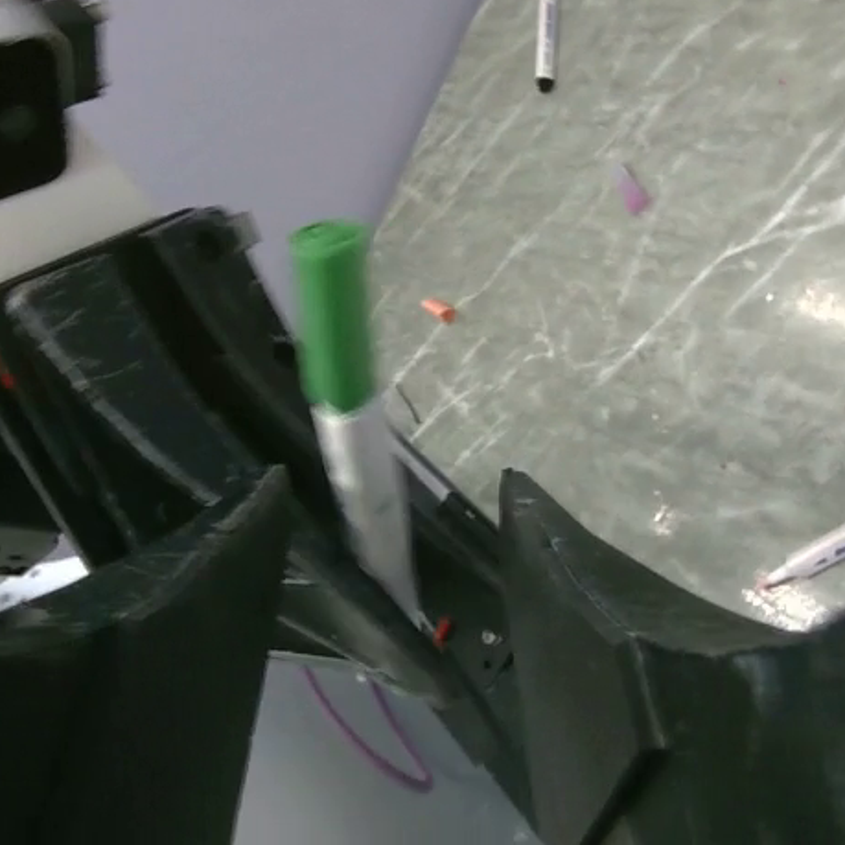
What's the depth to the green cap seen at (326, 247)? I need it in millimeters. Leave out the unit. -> 108
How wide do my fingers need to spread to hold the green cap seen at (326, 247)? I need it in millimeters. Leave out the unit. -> 11
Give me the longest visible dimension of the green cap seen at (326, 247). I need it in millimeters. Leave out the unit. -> 32
